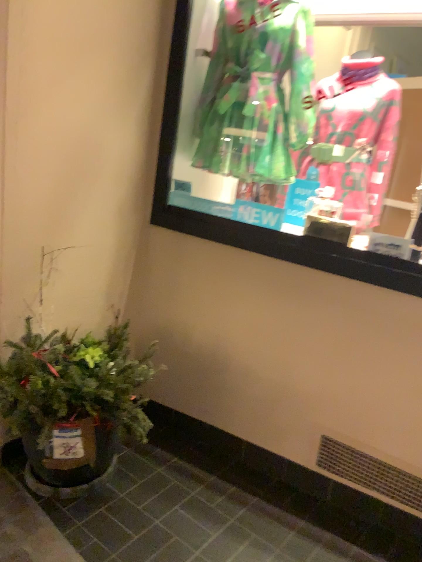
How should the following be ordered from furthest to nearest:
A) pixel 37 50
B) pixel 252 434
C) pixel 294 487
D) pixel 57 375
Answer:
1. pixel 252 434
2. pixel 294 487
3. pixel 57 375
4. pixel 37 50

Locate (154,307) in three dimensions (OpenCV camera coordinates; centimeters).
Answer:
(-28, 16, 228)

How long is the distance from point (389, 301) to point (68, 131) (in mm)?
1344

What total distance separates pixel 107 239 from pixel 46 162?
446 millimetres

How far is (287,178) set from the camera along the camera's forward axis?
6.77 ft

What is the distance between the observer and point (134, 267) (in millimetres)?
2250

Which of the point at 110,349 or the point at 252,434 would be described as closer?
the point at 110,349

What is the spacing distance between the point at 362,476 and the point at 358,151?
139cm

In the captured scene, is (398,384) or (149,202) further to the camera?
(149,202)

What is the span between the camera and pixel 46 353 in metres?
1.81

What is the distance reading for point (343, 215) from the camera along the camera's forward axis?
2150 mm

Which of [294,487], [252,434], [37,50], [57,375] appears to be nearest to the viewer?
[37,50]

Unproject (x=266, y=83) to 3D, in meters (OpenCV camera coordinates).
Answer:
(0.23, -0.79, 1.92)

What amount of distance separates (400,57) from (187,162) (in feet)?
8.35

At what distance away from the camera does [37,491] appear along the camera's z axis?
1818 millimetres

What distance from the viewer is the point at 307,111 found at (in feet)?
6.65

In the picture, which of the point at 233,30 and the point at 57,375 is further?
the point at 233,30

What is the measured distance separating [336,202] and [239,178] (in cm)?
47

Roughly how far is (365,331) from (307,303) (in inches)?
9.5

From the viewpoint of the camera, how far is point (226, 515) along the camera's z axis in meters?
1.76

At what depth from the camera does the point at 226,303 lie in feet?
6.68

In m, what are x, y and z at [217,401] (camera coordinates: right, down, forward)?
(0.03, 0.59, 2.15)

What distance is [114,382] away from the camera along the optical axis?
5.62 ft
